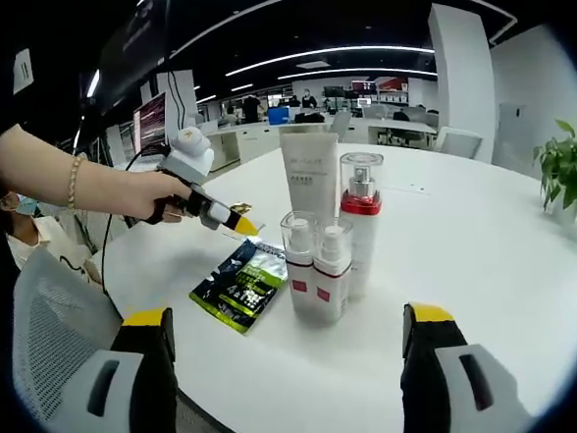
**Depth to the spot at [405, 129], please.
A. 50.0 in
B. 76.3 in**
B

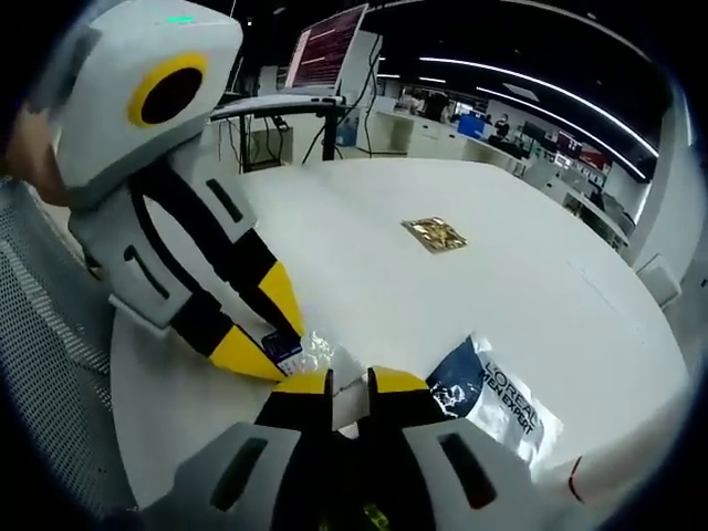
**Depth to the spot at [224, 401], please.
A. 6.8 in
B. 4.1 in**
B

